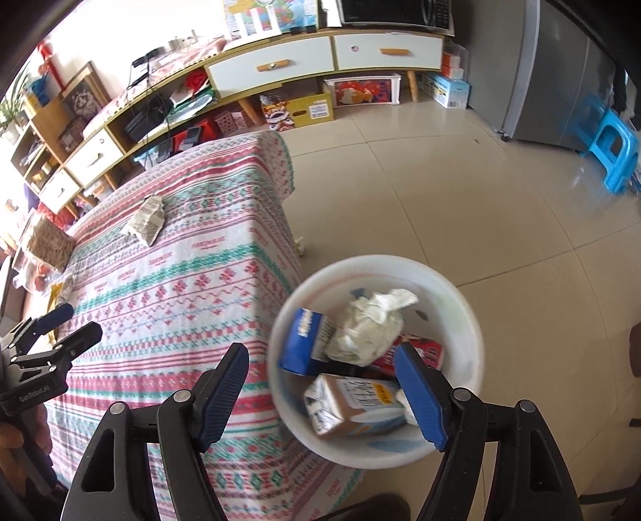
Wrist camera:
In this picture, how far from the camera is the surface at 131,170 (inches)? Depth: 39.4 inches.
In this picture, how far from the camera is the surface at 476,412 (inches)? Depth: 2.3 inches.
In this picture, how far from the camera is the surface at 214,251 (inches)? Depth: 9.7 inches.
